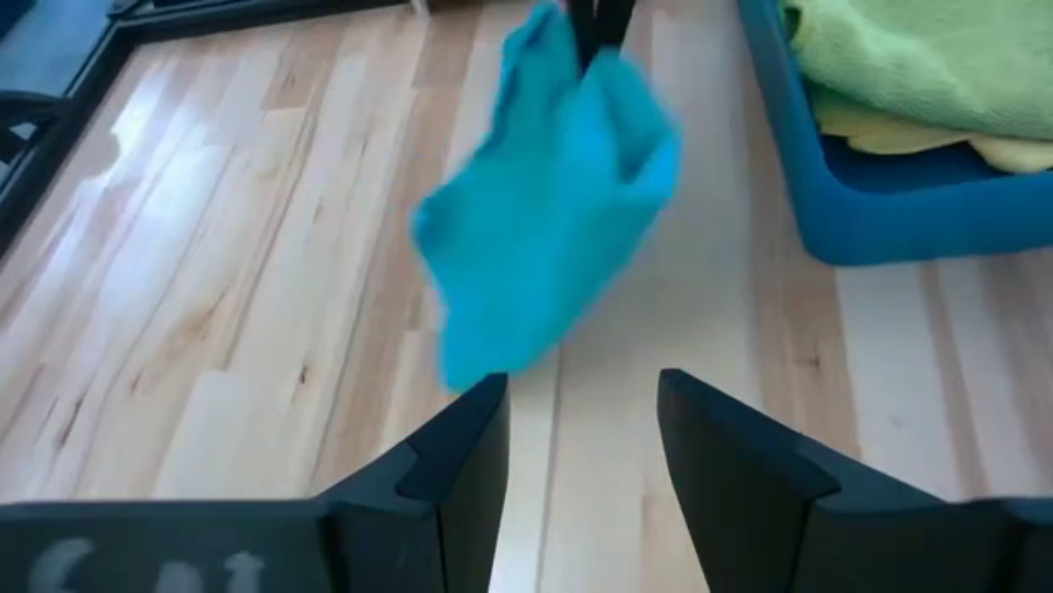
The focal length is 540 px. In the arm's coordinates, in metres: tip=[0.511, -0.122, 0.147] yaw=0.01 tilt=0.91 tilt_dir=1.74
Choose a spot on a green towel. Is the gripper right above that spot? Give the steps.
Green towel: at (941, 63)
Spot straight below the gripper: (621, 515)
Offset right in the picture ≈ 0.168 m
Offset up in the picture ≈ 0.182 m
Picture right, in the arm's axes = (cos(yaw), sin(yaw)) = (cos(0.01), sin(0.01)) = (1.000, 0.010)
Picture up, in the arm's axes = (-sin(yaw), cos(yaw)) = (-0.010, 1.000)
Move = offset right * picture right + offset up * picture up = 0.168 * (1.000, 0.010) + 0.182 * (-0.010, 1.000) = (0.166, 0.184) m
New position = tip + move = (0.511, -0.122) + (0.166, 0.184) = (0.677, 0.062) m
Distance to move = sqrt(0.166^2 + 0.184^2) = 0.248 m
Lined up (within 0.02 m)? 0.248 >= 0.02, so no
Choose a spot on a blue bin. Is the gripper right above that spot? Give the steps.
Blue bin: at (915, 206)
Spot straight below the gripper: (621, 515)
Offset right in the picture ≈ 0.128 m
Offset up in the picture ≈ 0.101 m
Picture right, in the arm's axes = (cos(yaw), sin(yaw)) = (cos(0.01), sin(0.01)) = (1.000, 0.010)
Picture up, in the arm's axes = (-sin(yaw), cos(yaw)) = (-0.010, 1.000)
Move = offset right * picture right + offset up * picture up = 0.128 * (1.000, 0.010) + 0.101 * (-0.010, 1.000) = (0.127, 0.102) m
New position = tip + move = (0.511, -0.122) + (0.127, 0.102) = (0.638, -0.020) m
Distance to move = sqrt(0.127^2 + 0.102^2) = 0.163 m
Lined up (within 0.02 m)? 0.163 >= 0.02, so no
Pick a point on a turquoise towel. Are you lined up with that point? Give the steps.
Turquoise towel: at (579, 211)
Spot straight below the gripper: (621, 515)
Offset right in the picture ≈ -0.001 m
Offset up in the picture ≈ 0.080 m
Picture right, in the arm's axes = (cos(yaw), sin(yaw)) = (cos(0.01), sin(0.01)) = (1.000, 0.010)
Picture up, in the arm's axes = (-sin(yaw), cos(yaw)) = (-0.010, 1.000)
Move = offset right * picture right + offset up * picture up = -0.001 * (1.000, 0.010) + 0.080 * (-0.010, 1.000) = (-0.002, 0.080) m
New position = tip + move = (0.511, -0.122) + (-0.002, 0.080) = (0.509, -0.042) m
Distance to move = sqrt((-0.002)^2 + 0.080^2) = 0.080 m
Lined up (within 0.02 m)? 0.080 >= 0.02, so no
